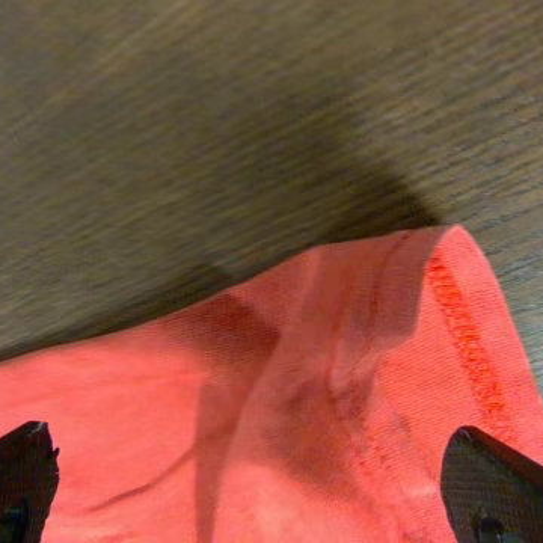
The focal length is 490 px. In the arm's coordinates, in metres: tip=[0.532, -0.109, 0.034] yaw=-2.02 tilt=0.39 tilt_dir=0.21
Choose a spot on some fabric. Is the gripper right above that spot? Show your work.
Fabric: at (305, 420)
Where the gripper would land: (268, 412)
Gap right in the picture ≈ 0.008 m
Gap up in the picture ≈ -0.003 m
Picture right, in the arm's axes = (cos(yaw), sin(yaw)) = (cos(-2.02), sin(-2.02)) = (-0.434, -0.901)
Picture up, in the arm's axes = (-sin(yaw), cos(yaw)) = (0.901, -0.434)
Move = gap right * picture right + gap up * picture up = 0.008 * (-0.434, -0.901) + (-0.003) * (0.901, -0.434) = (-0.006, -0.006) m
New position = tip + move = (0.532, -0.109) + (-0.006, -0.006) = (0.526, -0.115) m
Length of the move = sqrt((-0.006)^2 + (-0.006)^2) = 0.008 m
Lined up (within 0.02 m)? 0.008 < 0.02, so yes
